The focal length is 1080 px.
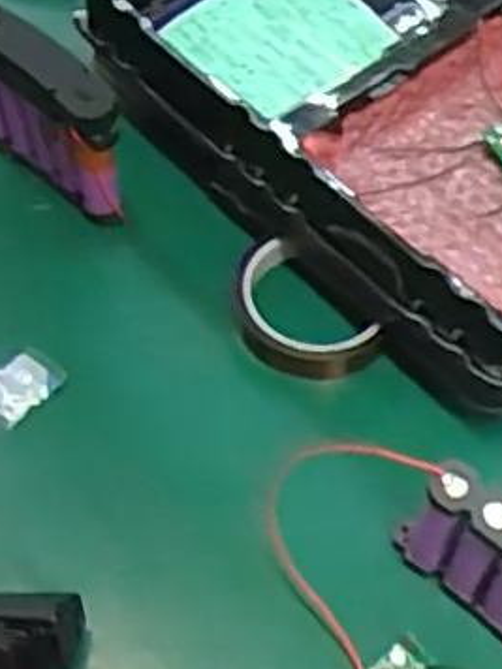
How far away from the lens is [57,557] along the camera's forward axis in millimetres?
547

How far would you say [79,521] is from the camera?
556 mm

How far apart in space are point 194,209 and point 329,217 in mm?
120

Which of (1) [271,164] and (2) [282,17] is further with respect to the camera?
(2) [282,17]

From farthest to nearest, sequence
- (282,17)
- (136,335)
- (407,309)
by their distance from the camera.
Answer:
(282,17) → (136,335) → (407,309)

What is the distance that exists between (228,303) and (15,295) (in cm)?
12.7

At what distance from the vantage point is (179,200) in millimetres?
677

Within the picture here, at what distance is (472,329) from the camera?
0.53m

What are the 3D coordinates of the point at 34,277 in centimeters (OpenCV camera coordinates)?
(-12.9, -3.4, 65.0)

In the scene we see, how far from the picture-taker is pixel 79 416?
0.59 m

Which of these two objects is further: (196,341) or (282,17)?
(282,17)

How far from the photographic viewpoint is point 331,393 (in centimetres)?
58.6

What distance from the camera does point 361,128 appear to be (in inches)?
24.17

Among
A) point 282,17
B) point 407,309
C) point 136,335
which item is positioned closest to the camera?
point 407,309

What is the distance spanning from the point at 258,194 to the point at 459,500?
0.24 m

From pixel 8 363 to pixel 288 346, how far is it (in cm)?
15.4

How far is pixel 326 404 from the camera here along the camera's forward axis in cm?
57.7

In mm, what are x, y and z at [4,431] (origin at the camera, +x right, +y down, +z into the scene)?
(-132, 52, 582)

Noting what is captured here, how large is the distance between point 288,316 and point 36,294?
149 millimetres

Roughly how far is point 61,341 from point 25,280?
0.192 feet

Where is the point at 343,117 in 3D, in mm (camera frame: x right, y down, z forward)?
(52, -122, 606)

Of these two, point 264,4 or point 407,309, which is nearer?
point 407,309

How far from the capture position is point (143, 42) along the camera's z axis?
0.65 metres
